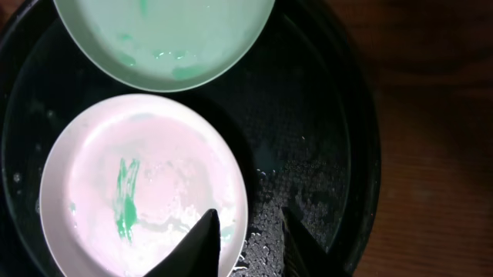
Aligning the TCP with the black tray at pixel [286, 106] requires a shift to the right.
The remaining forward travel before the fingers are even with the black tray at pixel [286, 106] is 12.2 centimetres.
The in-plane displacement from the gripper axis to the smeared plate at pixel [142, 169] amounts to 9.1 centimetres left and 4.7 centimetres down.
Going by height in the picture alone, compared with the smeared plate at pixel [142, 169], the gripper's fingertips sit lower.
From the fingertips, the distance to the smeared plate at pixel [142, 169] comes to 15.6 centimetres.
